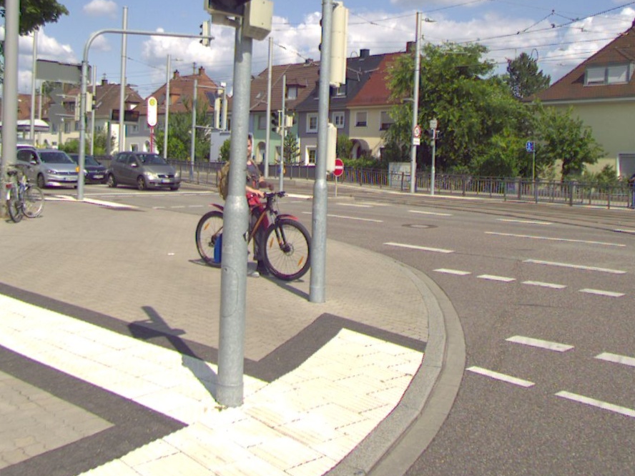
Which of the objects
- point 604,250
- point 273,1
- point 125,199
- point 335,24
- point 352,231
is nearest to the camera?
point 273,1

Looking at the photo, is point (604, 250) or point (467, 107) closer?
point (604, 250)

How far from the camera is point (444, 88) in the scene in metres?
47.7

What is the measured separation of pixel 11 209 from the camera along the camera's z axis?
12.8 m

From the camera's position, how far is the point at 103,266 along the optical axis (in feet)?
29.0

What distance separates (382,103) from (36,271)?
50.7m

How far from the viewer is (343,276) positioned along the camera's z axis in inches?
366

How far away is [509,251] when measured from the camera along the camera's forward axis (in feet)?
41.5

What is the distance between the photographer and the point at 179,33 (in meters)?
23.2

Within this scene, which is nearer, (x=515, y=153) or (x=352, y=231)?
(x=352, y=231)

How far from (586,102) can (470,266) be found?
4020 centimetres

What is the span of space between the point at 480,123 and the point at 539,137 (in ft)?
18.2

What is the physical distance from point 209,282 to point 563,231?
34.0 feet

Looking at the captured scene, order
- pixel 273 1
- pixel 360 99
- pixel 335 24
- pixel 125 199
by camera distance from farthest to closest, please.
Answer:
pixel 360 99, pixel 125 199, pixel 335 24, pixel 273 1

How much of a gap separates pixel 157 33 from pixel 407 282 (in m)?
16.4

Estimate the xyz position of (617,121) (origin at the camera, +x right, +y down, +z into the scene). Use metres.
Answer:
(18.51, -7.05, 45.75)

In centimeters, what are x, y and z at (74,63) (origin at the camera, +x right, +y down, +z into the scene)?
(-748, -516, 2094)

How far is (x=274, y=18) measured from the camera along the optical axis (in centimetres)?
425

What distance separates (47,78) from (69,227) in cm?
971

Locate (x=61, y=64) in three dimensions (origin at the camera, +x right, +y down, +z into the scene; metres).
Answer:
(-7.81, -5.05, 20.63)

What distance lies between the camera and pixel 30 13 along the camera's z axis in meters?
15.7

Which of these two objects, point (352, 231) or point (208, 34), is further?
point (208, 34)

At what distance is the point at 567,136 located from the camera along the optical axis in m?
43.4
